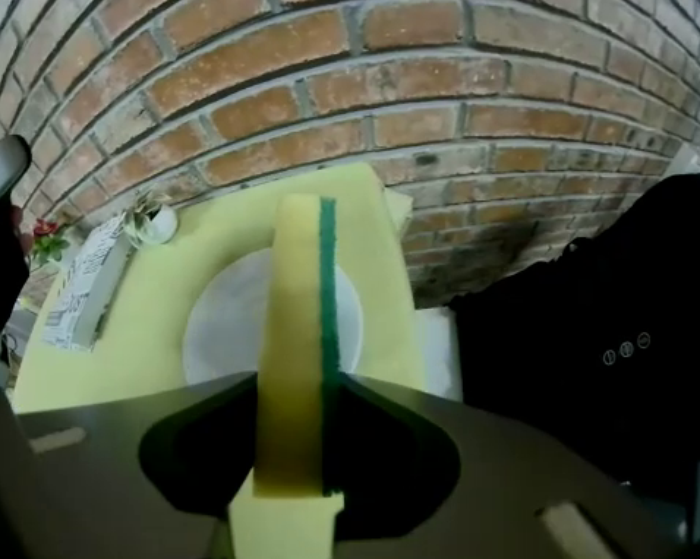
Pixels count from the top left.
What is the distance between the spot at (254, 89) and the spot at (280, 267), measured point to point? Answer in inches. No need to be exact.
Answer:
Estimated: 9 inches.
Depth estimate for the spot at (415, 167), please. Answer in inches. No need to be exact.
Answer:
It's about 12 inches away.
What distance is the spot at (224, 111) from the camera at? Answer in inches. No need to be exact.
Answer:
Maybe 7 inches.
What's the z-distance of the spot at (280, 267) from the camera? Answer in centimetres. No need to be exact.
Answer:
Estimated at 10 centimetres.
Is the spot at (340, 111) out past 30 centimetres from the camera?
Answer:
nope
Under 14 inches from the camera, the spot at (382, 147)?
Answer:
yep
